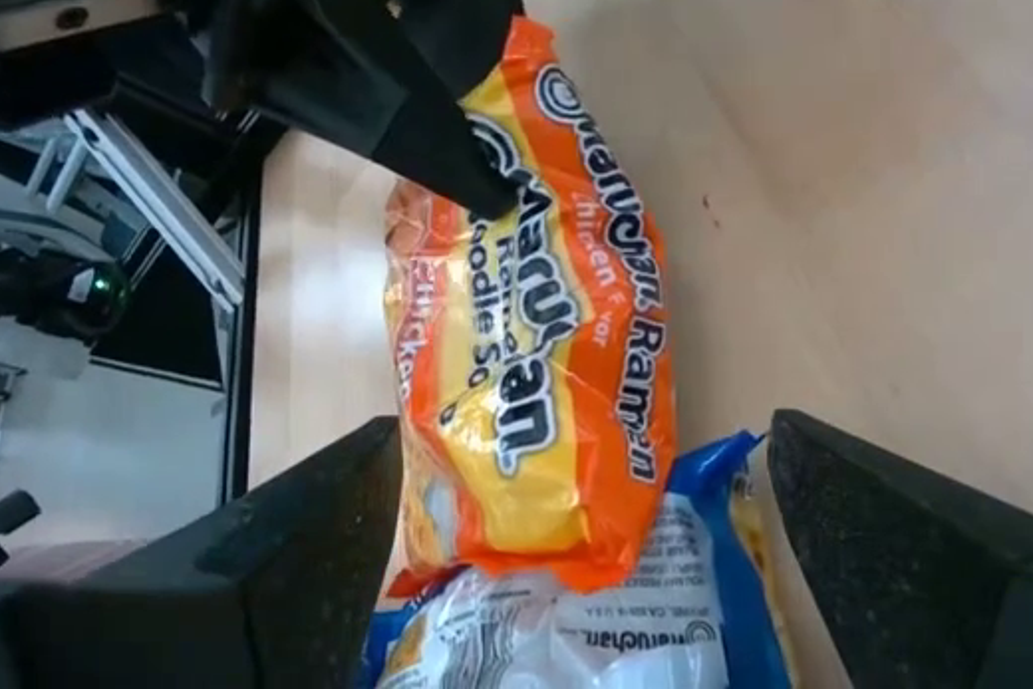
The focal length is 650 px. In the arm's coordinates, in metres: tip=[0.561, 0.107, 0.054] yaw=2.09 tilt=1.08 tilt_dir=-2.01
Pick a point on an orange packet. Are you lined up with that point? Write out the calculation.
Orange packet: at (549, 352)
Spot straight below the gripper: (705, 473)
Offset right in the picture ≈ -0.017 m
Offset up in the picture ≈ 0.023 m
Picture right, in the arm's axes = (cos(yaw), sin(yaw)) = (cos(2.09), sin(2.09)) = (-0.496, 0.868)
Picture up, in the arm's axes = (-sin(yaw), cos(yaw)) = (-0.868, -0.496)
Move = offset right × picture right + offset up × picture up = -0.017 × (-0.496, 0.868) + 0.023 × (-0.868, -0.496) = (-0.012, -0.026) m
Goal = tip + move = (0.561, 0.107) + (-0.012, -0.026) = (0.549, 0.081) m
Distance to move = √((-0.012)² + (-0.026)²) = 0.029 m
Lined up (within 0.02 m)? 0.029 ≥ 0.02, so no
